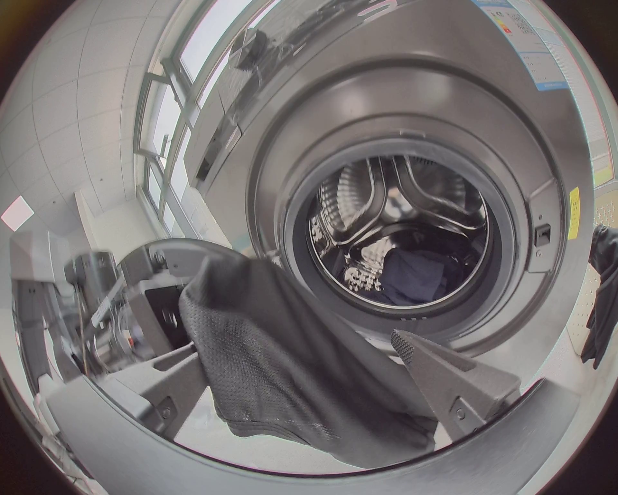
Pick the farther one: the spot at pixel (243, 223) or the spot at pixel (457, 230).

The spot at pixel (457, 230).

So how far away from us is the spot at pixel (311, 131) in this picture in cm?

Roughly 16.1 centimetres.

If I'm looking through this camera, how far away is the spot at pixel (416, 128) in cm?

Roughly 11.1 centimetres.

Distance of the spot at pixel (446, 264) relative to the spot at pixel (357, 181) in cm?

Roughly 30.6 centimetres.

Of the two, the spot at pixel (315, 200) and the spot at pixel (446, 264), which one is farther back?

The spot at pixel (446, 264).

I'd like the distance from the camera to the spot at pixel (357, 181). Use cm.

Roughly 43.8 centimetres.

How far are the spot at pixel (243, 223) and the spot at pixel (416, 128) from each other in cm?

Roughly 28.6 centimetres.

